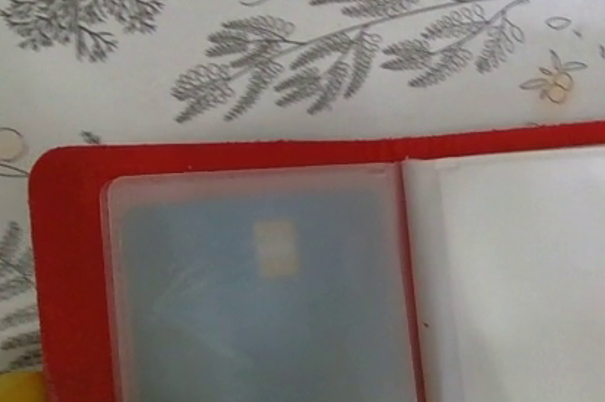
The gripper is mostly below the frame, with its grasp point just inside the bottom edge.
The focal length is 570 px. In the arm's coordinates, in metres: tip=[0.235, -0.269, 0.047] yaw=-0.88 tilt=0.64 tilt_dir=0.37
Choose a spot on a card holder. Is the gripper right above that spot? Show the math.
Card holder: at (75, 273)
Going straight down, the gripper lands at: (312, 370)
Error right in the image ~ -0.046 m
Error up in the image ~ 0.020 m
Image right, in the arm's axes = (cos(yaw), sin(yaw)) = (cos(-0.88), sin(-0.88)) = (0.637, -0.771)
Image up, in the arm's axes = (-sin(yaw), cos(yaw)) = (0.771, 0.637)
Move = error right * image right + error up * image up = -0.046 * (0.637, -0.771) + 0.020 * (0.771, 0.637) = (-0.014, 0.048) m
New position = tip + move = (0.235, -0.269) + (-0.014, 0.048) = (0.221, -0.221) m
Distance to move = sqrt((-0.014)**2 + 0.048**2) = 0.050 m
Lined up (within 0.02 m)? 0.050 >= 0.02, so no
